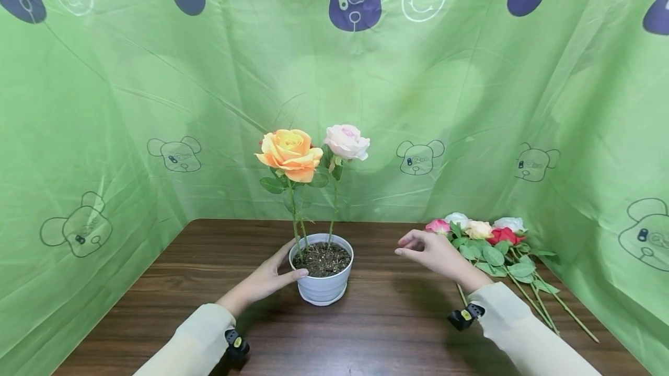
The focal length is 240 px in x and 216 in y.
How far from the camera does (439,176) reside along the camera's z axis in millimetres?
666

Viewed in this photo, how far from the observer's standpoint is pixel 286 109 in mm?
559

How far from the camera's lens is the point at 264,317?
0.485 m

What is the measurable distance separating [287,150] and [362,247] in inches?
16.84

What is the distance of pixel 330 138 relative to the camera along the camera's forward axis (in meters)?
0.401

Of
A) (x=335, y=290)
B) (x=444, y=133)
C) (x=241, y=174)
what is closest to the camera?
(x=335, y=290)

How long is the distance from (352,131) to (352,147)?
0.034 meters

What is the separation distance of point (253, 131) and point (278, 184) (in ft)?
0.831

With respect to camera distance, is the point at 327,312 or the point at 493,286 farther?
the point at 327,312

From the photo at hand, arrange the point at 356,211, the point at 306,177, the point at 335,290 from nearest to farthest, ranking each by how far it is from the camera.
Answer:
the point at 306,177, the point at 335,290, the point at 356,211

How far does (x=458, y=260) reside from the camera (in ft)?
1.336

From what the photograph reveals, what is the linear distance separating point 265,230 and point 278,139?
1.575ft

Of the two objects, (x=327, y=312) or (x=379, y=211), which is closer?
(x=327, y=312)

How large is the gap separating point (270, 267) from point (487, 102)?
614 mm

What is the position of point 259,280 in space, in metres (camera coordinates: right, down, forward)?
(-0.137, 0.184, 0.430)

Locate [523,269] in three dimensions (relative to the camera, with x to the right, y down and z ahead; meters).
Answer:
(0.445, 0.217, 0.578)

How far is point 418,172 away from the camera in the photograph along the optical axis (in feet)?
2.172

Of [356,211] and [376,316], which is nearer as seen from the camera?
[376,316]

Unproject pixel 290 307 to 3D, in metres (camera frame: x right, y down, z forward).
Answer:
(-0.096, 0.279, 0.508)

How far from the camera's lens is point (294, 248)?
19.76 inches

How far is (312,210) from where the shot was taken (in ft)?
2.540

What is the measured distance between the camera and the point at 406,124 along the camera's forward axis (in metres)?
0.564

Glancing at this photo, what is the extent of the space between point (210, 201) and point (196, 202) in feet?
0.135
